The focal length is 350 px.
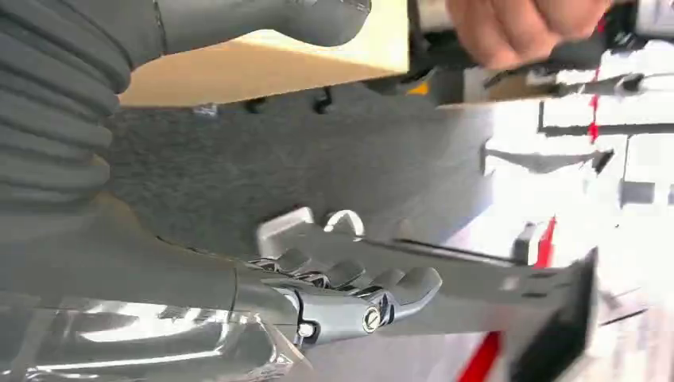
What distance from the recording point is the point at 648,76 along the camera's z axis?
1.398 m

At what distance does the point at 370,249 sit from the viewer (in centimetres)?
115.6

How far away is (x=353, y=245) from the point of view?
1.214 m

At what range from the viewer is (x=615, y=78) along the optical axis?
4.767 ft

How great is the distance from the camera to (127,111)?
1.001m

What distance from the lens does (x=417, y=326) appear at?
0.981 meters

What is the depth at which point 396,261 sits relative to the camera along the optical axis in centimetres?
106.6

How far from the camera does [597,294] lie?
0.714 m
